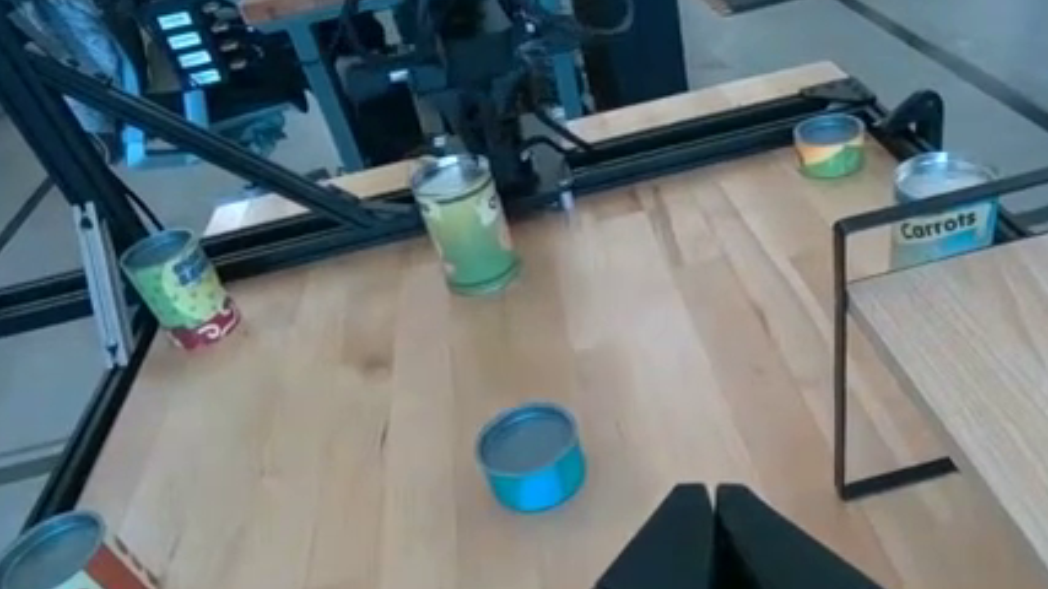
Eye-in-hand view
Can you estimate how wide the green-labelled can @ column 450, row 185 actually is (cm)? Tell me briefly.
Something like 6.3 cm.
distance from camera to the red-labelled can @ column 74, row 582 (cm)? Tell me briefly.
I'd say 44.2 cm.
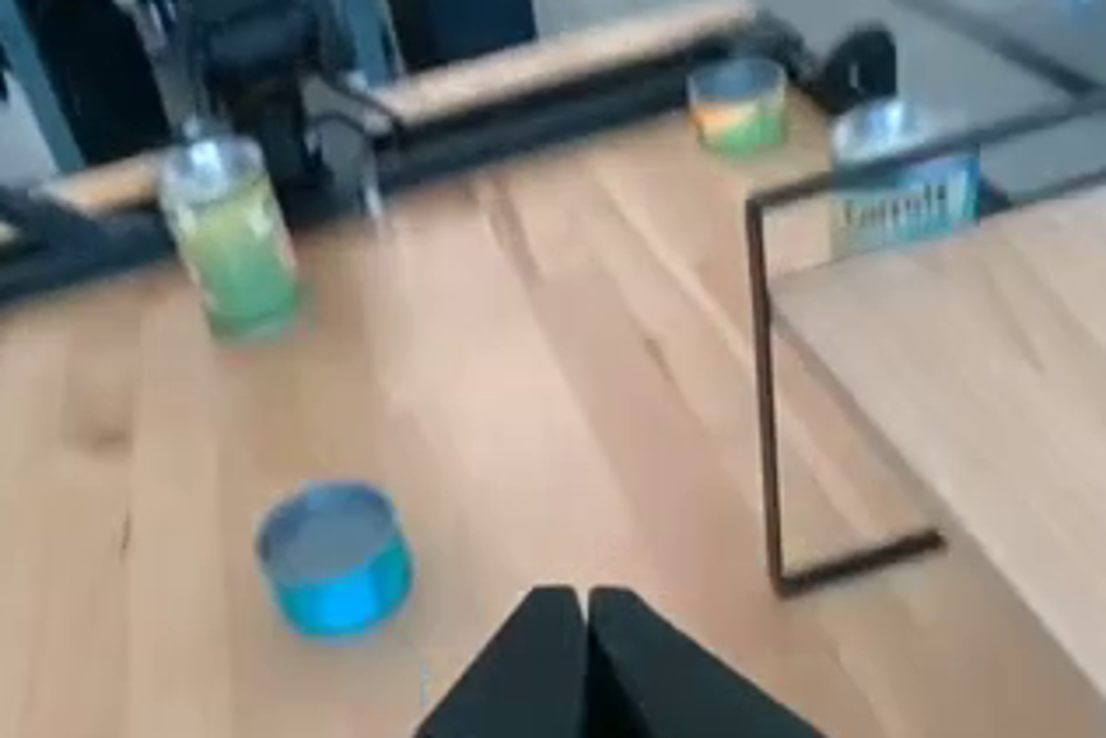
distance from camera to the green-labelled can @ column 215, row 190 (cm)? Tell me briefly.
I'd say 64.2 cm.
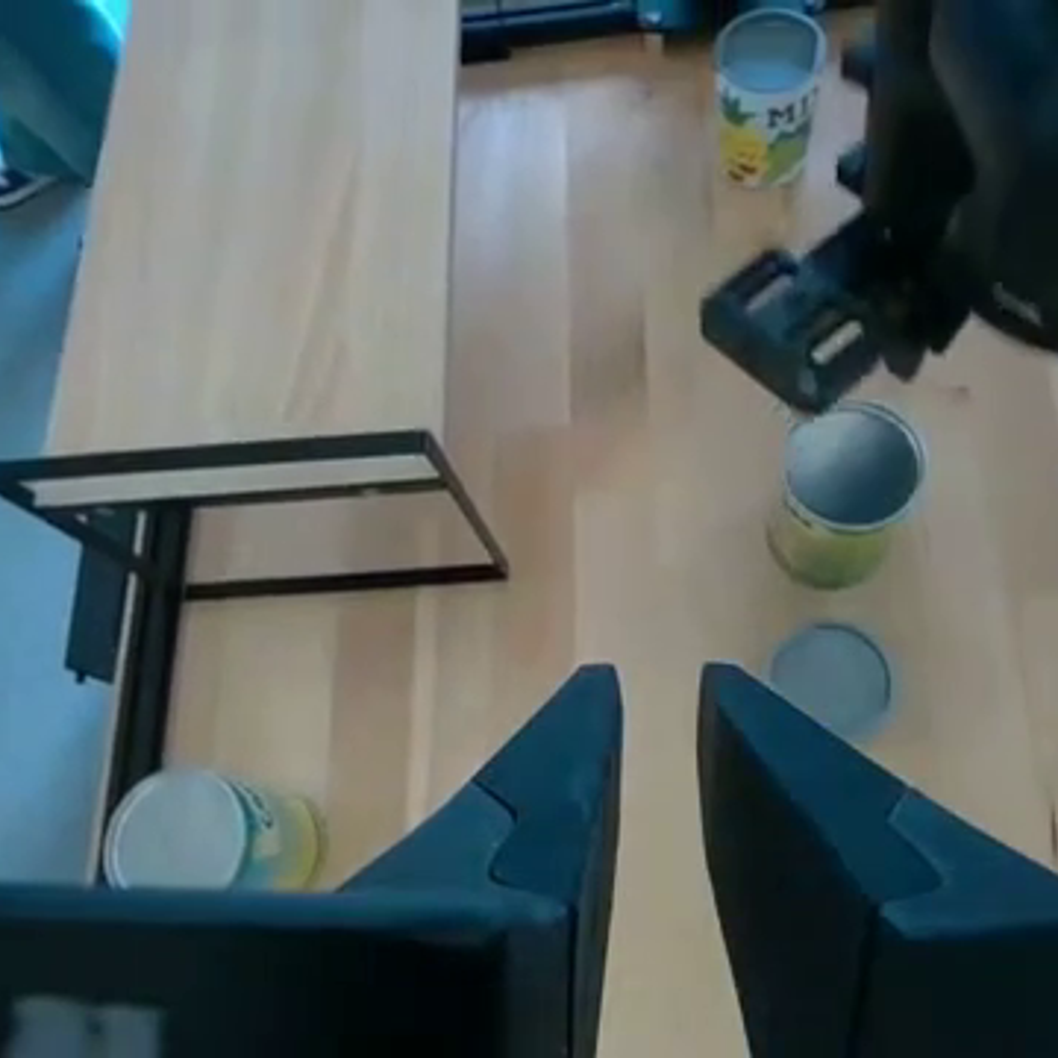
distance from camera to the can @ column 853, row 451 (cm)? Tell me briefly.
I'd say 45.4 cm.
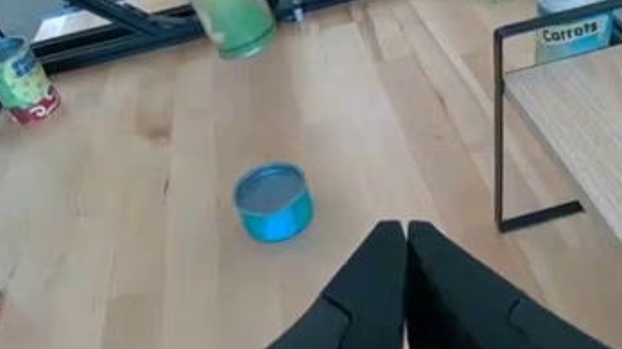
distance from camera to the teal can @ column 269, row 192 (cm)? Tell me briefly.
I'd say 50.3 cm.
